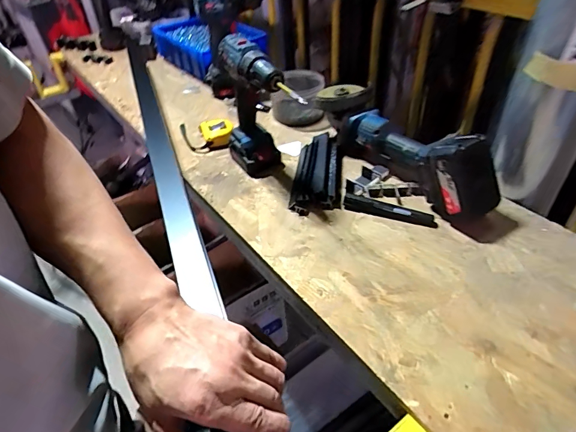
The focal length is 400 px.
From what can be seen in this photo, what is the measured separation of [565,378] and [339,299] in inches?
9.94

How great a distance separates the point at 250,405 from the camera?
307 millimetres

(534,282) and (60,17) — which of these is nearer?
(534,282)

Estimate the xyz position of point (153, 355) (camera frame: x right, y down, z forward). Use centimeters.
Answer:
(-10.3, 10.7, 30.7)

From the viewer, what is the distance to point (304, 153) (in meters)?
0.782

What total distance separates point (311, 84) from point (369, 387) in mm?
645

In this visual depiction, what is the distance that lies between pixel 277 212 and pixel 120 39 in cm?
103.6

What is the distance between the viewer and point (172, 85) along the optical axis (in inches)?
43.35

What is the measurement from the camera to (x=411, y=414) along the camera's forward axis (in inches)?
15.98

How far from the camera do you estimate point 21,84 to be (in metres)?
0.334

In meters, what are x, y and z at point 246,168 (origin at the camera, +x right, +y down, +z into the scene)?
(-0.077, -0.087, 0.738)

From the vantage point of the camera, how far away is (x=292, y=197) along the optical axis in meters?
0.657

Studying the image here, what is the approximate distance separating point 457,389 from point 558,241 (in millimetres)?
294

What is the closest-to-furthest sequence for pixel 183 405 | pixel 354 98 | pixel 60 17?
1. pixel 183 405
2. pixel 354 98
3. pixel 60 17

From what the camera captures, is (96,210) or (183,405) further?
(96,210)

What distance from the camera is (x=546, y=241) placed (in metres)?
0.567

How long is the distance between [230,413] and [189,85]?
0.965 metres

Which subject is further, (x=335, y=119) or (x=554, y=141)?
(x=335, y=119)

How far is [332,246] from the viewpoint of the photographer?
1.910ft

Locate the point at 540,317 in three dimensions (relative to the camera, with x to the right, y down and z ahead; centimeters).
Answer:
(29.8, 12.0, 47.2)

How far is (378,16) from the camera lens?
99.0 cm

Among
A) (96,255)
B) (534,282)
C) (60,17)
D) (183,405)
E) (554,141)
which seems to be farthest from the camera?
(60,17)

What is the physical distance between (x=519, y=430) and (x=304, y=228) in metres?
0.355
